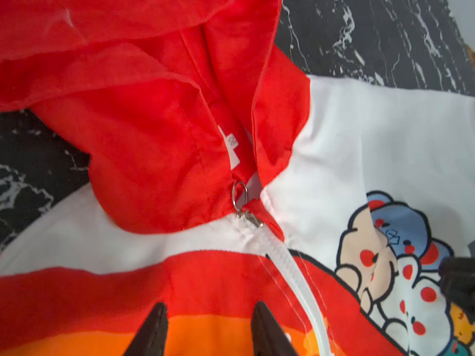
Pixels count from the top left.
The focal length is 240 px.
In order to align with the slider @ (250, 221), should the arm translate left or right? right
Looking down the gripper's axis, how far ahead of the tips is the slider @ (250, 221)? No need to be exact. 69 mm
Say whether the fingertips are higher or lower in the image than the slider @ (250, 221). lower
